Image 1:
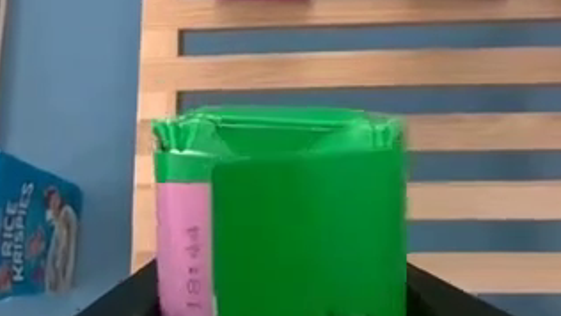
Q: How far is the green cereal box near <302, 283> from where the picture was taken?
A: ~3.1in
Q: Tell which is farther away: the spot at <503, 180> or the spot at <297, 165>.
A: The spot at <503, 180>
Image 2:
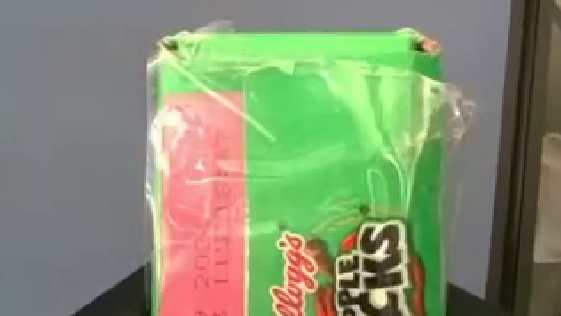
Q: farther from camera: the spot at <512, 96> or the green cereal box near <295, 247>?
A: The spot at <512, 96>
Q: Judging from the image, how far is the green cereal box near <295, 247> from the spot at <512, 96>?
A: ~7.6in
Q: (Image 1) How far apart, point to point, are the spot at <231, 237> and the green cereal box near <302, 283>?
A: ~0.5in
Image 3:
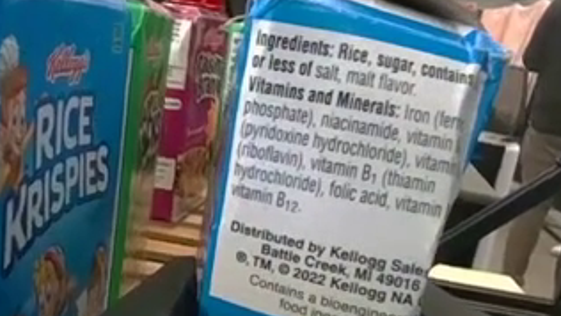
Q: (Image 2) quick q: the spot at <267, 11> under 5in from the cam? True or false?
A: False
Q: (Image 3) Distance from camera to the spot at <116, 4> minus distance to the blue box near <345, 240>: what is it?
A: ~2.1in
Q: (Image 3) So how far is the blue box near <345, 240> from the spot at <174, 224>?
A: ~10.1in
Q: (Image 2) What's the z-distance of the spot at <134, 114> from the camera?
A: ~7.9in
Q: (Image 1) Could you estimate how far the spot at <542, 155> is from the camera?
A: ~9.4in
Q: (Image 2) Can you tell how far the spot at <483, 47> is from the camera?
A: ~9.6in
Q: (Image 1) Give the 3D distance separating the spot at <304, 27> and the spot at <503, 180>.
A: ~4.0in
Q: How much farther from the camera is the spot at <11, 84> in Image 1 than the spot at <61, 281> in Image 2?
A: 8.9in
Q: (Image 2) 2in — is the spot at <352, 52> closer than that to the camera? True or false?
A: False
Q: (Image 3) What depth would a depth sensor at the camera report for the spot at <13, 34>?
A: ~3.2in
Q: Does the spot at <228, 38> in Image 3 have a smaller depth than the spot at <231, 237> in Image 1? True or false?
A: False
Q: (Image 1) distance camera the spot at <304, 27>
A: ~9.5in
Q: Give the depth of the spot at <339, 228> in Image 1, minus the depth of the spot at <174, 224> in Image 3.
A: -9.6in
